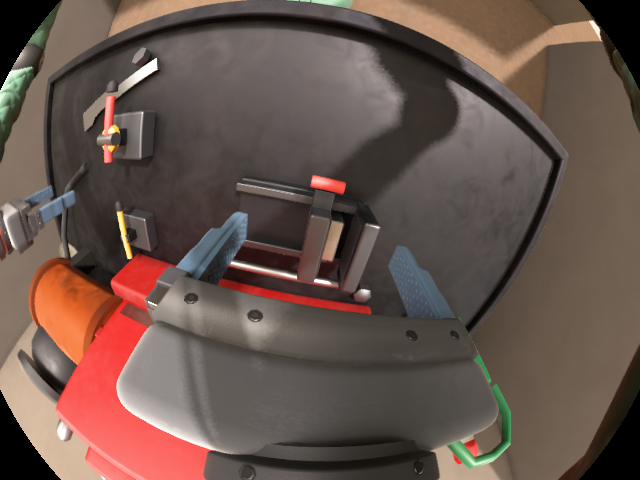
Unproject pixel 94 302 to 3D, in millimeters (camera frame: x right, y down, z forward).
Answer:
(-557, 154, 294)

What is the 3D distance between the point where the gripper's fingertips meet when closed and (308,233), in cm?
13.9

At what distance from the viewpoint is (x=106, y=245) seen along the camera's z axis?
1.457 feet

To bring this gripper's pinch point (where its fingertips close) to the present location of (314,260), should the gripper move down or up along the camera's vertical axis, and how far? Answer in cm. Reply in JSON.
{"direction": "down", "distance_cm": 2.9}

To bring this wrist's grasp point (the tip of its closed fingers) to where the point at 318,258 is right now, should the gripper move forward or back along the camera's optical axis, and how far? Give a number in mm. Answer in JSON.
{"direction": "forward", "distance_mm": 157}

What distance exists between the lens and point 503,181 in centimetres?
34.7

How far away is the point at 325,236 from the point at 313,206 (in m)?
0.048

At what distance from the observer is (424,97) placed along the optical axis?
11.24 inches

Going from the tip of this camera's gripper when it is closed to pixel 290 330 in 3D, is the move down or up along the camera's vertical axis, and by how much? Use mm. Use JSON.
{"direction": "down", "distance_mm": 24}

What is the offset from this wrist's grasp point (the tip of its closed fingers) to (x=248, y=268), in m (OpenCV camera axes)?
(-0.131, 0.050, 0.214)

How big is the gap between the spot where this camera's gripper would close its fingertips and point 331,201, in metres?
0.157

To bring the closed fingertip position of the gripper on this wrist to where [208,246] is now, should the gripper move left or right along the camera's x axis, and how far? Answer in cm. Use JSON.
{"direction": "left", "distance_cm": 5.9}

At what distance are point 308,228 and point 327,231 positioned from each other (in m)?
0.026

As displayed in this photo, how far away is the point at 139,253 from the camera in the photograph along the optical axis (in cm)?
45.3

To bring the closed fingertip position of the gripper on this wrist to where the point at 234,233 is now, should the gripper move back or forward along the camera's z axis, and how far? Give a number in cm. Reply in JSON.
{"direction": "back", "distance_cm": 3.3}

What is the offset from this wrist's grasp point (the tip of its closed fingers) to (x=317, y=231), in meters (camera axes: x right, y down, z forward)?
(-0.005, -0.013, 0.135)

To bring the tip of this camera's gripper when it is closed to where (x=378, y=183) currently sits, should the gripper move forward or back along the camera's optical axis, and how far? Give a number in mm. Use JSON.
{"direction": "forward", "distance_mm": 215}

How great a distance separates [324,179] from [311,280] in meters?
0.155

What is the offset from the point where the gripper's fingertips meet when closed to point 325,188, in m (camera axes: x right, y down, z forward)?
(0.005, -0.069, 0.120)

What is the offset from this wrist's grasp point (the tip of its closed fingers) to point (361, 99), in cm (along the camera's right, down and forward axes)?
(6.7, -23.5, 14.4)
